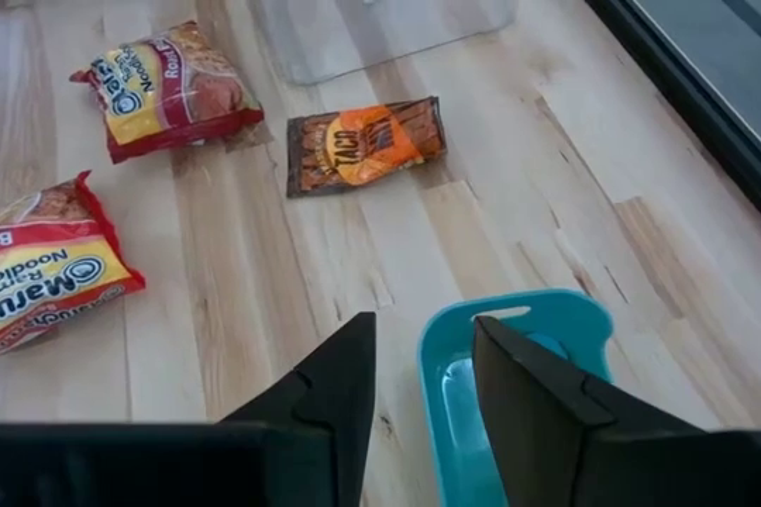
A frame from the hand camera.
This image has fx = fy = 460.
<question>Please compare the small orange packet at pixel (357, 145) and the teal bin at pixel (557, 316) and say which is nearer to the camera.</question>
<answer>The teal bin.</answer>
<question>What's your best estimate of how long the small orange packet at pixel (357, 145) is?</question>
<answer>12.0 centimetres.</answer>
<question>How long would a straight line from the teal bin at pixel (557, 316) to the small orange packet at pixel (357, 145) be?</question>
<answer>19.6 centimetres.</answer>
